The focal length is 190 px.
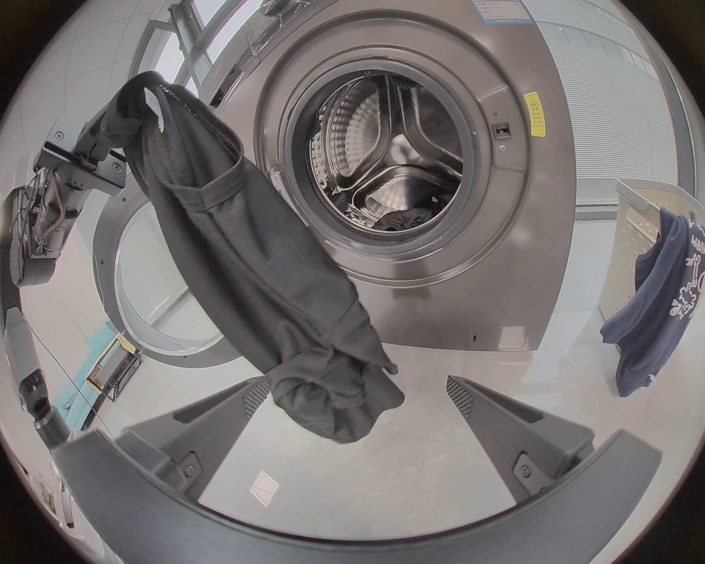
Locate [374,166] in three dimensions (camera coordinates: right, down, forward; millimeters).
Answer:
(62, -337, 507)

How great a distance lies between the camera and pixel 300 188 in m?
0.338

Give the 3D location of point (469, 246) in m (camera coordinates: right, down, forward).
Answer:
(0.183, -0.056, 0.269)

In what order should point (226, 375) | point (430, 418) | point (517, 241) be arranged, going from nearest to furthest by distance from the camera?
point (517, 241)
point (430, 418)
point (226, 375)

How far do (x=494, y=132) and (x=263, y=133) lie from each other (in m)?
0.372

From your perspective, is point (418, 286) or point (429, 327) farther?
point (429, 327)

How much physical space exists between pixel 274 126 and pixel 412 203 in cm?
43.3

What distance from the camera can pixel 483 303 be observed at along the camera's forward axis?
1.030 feet

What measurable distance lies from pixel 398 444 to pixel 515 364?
322 mm

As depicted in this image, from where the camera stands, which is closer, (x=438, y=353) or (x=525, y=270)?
(x=525, y=270)

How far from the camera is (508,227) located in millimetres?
219

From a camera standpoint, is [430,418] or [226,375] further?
[226,375]

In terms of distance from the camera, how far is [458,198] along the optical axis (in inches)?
9.14

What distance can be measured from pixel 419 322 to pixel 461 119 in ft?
1.265

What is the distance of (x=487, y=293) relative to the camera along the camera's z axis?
0.299 metres

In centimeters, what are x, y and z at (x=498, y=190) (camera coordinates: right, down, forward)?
(19.3, -12.1, 20.0)

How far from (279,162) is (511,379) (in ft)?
2.182

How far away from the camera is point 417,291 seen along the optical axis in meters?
0.367

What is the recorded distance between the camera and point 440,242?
0.941ft

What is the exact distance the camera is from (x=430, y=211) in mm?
390

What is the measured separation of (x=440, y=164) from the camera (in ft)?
1.413

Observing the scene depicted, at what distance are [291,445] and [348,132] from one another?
89.7 centimetres

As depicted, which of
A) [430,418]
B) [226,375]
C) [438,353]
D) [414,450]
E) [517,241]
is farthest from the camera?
[226,375]
